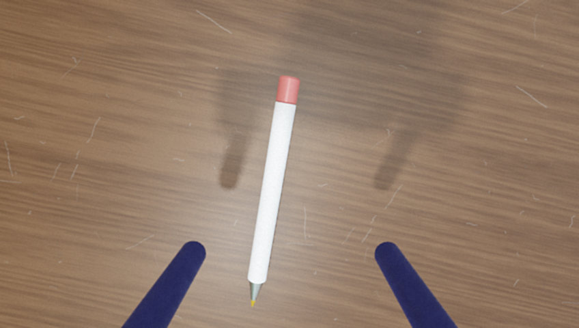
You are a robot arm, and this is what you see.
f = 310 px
Estimate depth: the marker near (x=272, y=182). Answer in millimeters. Just the number.
Answer: 182
Tell me the distance from the viewpoint to point (x=166, y=167). Answer in millimeters. Just the number.
Answer: 194
Let me know whether point (x=354, y=70) is farther from the camera than 100 millimeters. Yes or no?
Answer: Yes.
